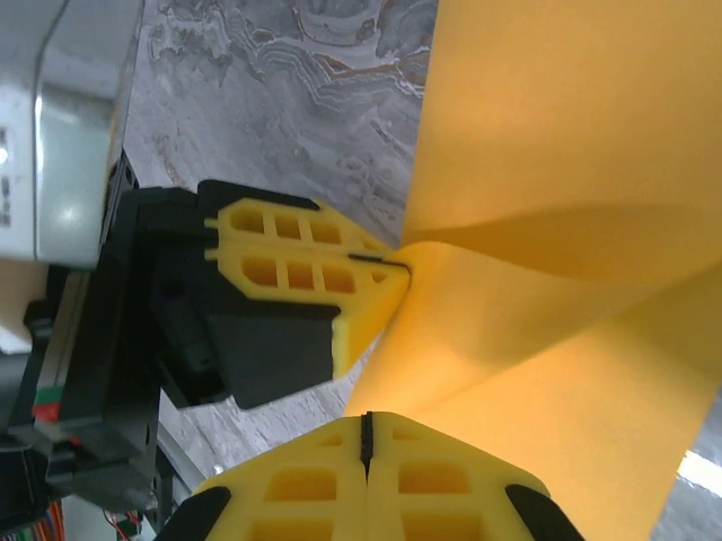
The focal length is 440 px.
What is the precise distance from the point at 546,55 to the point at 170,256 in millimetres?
113

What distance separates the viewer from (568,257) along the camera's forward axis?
0.384 feet

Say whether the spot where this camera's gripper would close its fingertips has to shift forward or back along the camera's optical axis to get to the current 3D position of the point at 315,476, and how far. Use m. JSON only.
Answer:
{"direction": "back", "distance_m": 0.022}

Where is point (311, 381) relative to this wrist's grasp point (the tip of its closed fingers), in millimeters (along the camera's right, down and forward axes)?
(-17, 0, 49)

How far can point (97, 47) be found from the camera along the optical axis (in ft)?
0.220

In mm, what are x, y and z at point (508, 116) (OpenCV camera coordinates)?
(41, -44, 124)

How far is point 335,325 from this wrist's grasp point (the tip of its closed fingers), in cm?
3.5

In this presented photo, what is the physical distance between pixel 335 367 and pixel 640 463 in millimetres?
86

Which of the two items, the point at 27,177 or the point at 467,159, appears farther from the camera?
the point at 467,159

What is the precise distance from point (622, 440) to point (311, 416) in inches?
5.21

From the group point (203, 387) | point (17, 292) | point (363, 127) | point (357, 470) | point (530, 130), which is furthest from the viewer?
point (363, 127)

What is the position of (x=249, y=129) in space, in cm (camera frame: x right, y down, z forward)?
(-5.5, -6.9, 21.4)

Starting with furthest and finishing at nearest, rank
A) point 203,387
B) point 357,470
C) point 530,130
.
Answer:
point 203,387 > point 530,130 > point 357,470

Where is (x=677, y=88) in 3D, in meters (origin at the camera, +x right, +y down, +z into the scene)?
(0.070, -0.040, 0.096)

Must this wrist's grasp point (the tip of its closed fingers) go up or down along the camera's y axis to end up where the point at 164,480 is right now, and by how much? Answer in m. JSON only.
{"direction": "down", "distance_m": 0.130}

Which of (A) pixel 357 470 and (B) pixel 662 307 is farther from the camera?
(B) pixel 662 307

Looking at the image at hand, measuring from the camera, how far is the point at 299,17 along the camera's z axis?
180 mm

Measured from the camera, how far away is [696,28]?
9.3 centimetres

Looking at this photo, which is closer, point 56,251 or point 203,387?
point 56,251

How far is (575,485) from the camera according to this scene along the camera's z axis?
123mm

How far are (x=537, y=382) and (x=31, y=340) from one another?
0.132m

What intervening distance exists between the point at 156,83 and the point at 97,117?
25.2 centimetres

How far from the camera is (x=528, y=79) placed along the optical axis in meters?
0.119

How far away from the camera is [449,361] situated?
5.03 inches

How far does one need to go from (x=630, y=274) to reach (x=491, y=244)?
38 millimetres

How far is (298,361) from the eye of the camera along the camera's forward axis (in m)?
0.131

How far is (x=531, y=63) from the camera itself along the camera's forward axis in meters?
0.117
